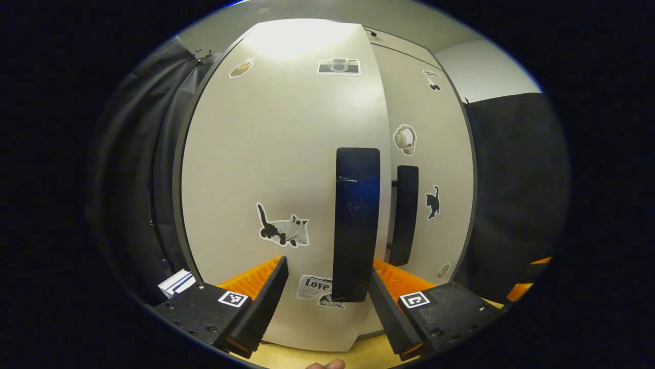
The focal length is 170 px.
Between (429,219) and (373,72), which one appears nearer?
(373,72)

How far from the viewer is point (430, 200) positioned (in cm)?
21.1

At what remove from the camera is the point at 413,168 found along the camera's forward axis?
17.0 cm

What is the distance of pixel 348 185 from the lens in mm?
111

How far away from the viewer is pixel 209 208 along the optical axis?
0.14 metres

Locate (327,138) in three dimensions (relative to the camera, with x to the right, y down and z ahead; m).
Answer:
(0.001, -0.050, 0.141)

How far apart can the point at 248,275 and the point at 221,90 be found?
23.7 centimetres

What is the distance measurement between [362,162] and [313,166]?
0.156 feet

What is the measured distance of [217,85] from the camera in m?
0.14

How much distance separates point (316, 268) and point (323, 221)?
0.185 feet

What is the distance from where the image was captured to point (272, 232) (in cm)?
14.2

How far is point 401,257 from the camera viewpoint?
17.4cm

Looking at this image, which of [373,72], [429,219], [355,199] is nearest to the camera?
[355,199]

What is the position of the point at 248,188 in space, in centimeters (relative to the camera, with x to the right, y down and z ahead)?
(-7.4, 0.1, 14.2)

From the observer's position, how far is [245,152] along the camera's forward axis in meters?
0.14

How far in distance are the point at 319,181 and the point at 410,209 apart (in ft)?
0.38

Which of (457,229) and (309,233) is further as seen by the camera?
(457,229)

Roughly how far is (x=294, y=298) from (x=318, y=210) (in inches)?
4.76

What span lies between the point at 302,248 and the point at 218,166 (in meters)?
0.13

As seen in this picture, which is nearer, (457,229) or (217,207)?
(217,207)

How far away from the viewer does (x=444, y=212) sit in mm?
217

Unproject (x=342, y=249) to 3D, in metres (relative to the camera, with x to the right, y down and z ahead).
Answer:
(0.012, 0.052, 0.111)

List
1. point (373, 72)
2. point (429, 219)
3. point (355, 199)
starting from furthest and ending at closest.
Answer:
point (429, 219)
point (373, 72)
point (355, 199)
